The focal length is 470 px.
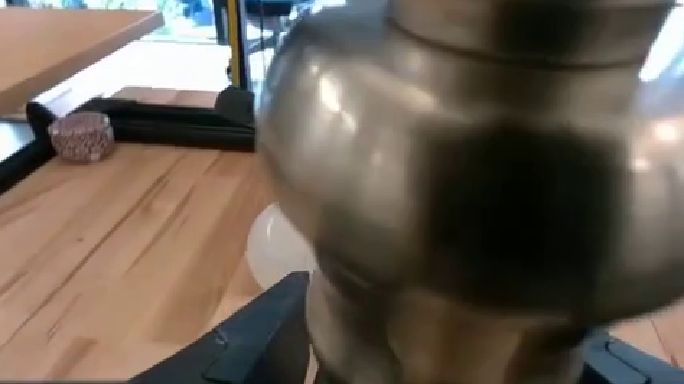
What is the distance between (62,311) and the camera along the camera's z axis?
334 millimetres

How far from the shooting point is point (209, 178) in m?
0.49

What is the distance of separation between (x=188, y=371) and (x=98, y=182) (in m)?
0.48

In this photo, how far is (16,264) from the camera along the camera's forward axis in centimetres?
37.7

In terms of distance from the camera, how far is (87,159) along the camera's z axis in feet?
1.70

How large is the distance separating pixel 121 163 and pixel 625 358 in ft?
1.76

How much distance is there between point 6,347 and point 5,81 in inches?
14.51

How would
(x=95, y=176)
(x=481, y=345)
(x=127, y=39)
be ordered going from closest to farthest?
(x=481, y=345) < (x=95, y=176) < (x=127, y=39)

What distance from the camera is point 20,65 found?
59.1 cm

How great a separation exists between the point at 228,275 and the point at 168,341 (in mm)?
73

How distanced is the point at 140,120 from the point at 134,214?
0.588 feet

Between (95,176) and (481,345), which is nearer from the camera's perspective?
(481,345)

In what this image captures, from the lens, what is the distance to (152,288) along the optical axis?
13.98 inches

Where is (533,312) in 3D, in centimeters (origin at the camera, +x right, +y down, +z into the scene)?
(2.0, 1.3, 4.8)

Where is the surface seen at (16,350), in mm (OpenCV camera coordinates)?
(-218, 106, 304)

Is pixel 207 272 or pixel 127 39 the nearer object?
pixel 207 272

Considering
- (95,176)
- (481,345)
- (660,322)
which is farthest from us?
(95,176)

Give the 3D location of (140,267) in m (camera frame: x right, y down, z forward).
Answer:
(-0.163, 0.062, 0.374)

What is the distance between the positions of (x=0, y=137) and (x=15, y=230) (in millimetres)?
157

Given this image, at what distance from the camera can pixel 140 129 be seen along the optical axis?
0.56 m

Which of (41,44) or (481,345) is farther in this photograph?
(41,44)

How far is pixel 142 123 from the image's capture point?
22.24 inches

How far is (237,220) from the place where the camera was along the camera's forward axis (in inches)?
16.96
